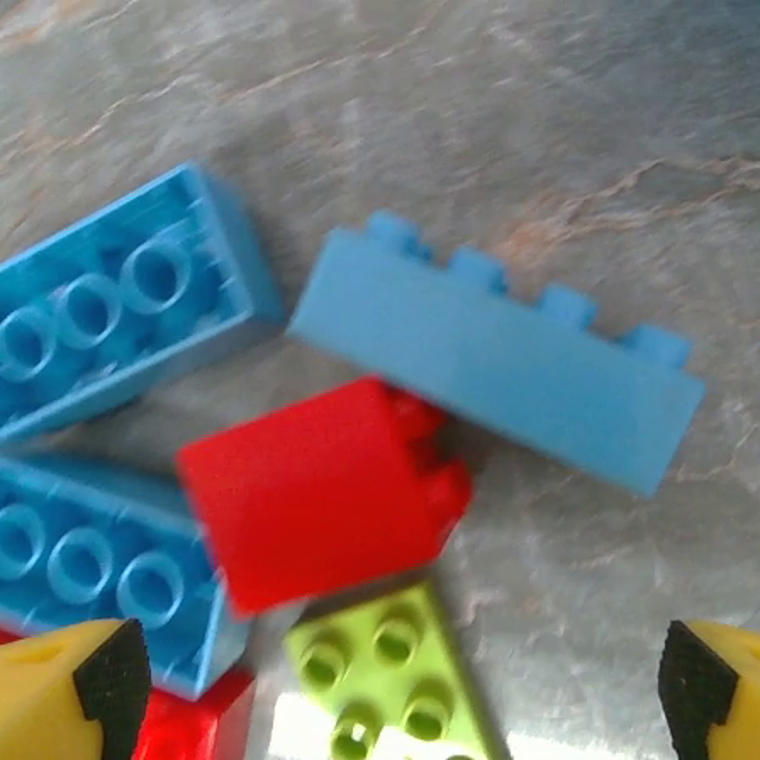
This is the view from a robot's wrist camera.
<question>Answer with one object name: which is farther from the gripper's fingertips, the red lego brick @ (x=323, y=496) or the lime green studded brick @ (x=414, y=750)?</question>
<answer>the lime green studded brick</answer>
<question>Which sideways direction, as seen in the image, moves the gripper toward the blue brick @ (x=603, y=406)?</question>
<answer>right</answer>
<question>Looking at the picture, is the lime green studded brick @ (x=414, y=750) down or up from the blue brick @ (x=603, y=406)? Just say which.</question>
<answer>down</answer>
